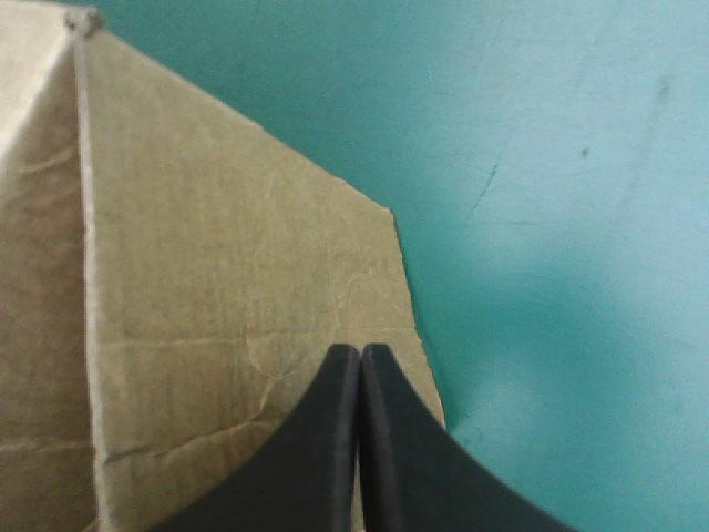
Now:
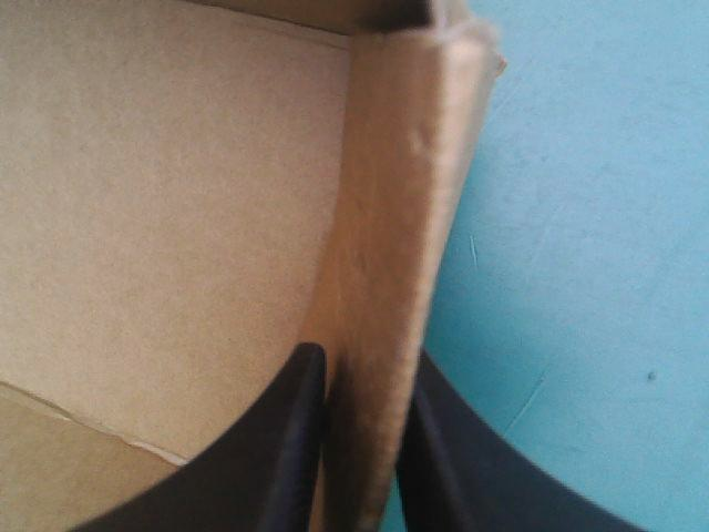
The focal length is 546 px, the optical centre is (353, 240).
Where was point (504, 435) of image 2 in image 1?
[467, 221]
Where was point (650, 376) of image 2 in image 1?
[584, 152]
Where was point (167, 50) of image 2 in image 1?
out of view
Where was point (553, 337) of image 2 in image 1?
[501, 134]
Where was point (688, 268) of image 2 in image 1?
[610, 53]
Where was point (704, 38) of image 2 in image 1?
out of view
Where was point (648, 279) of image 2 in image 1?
[576, 69]
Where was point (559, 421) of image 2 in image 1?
[511, 202]
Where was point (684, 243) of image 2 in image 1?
[604, 31]
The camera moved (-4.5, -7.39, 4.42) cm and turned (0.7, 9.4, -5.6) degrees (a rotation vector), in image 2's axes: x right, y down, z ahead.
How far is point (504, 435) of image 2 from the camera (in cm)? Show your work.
Match in image 1: (467, 221)
Lens distortion: small
Corrected for the turn = (467, 221) rotated by (-0.7, -9.4, 5.6) degrees = (377, 235)
Parallax in y = 235 - 435 = -200 px
Pixels from centre = 235 - 240 = -5 px
Depth = (focal length * move down - pixels from centre * move ahead) / parallax = (546 * (-7.39) - (-5) * 4.42) / (-200) = (-4034.94 - (-22.1)) / (-200) = -4012.84 / (-200) = 20.1 cm
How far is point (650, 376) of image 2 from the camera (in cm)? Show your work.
Match in image 1: (584, 152)
Lens distortion: small
Corrected for the turn = (584, 152) rotated by (-0.7, -9.4, 5.6) degrees = (491, 181)
Parallax in y = 181 - 376 = -195 px
Pixels from centre = 181 - 240 = -59 px
Depth = (focal length * move down - pixels from centre * move ahead) / parallax = (546 * (-7.39) - (-59) * 4.42) / (-195) = (-4034.94 - (-260.78)) / (-195) = -3774.16 / (-195) = 19.4 cm
